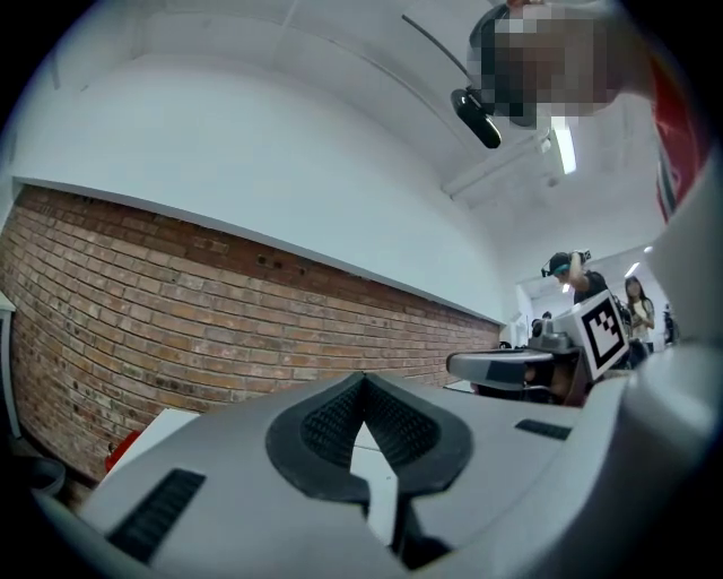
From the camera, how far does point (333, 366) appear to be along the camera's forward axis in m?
0.799

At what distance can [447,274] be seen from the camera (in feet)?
4.492

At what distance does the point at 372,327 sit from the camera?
978mm

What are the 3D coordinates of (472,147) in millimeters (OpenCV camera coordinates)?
(1368, -1753, 1524)

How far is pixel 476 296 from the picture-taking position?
166.2 cm

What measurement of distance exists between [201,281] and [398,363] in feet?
3.729

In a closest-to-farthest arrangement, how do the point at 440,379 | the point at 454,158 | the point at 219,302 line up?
the point at 219,302 → the point at 440,379 → the point at 454,158

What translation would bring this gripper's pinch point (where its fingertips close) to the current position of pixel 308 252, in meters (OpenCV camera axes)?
(-0.246, -0.220, 0.635)

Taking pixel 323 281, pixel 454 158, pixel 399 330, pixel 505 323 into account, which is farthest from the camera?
pixel 505 323

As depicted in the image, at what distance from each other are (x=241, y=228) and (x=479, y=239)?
2.823m

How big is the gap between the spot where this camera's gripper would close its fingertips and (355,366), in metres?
0.834

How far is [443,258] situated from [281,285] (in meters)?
1.269

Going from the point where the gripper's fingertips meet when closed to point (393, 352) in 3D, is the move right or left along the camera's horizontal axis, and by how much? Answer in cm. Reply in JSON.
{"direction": "right", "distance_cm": 19.3}

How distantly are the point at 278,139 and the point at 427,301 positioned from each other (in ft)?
4.938

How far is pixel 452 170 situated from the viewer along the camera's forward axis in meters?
1.875

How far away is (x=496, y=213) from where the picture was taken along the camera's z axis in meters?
2.374

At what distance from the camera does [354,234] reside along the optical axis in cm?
87.9

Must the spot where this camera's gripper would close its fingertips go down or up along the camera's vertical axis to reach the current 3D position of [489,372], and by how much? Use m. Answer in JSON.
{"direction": "down", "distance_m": 0.023}

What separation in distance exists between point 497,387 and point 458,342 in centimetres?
165.8

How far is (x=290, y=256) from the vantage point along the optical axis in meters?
0.801

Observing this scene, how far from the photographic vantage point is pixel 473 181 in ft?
5.480

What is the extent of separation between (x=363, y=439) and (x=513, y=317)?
3.108 meters

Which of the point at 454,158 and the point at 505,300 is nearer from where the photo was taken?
the point at 454,158

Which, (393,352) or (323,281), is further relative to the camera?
(393,352)

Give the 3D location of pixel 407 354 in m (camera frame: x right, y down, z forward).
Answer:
(0.307, 0.438, 1.092)

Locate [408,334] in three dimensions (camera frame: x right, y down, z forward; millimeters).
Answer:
(322, 307, 1134)
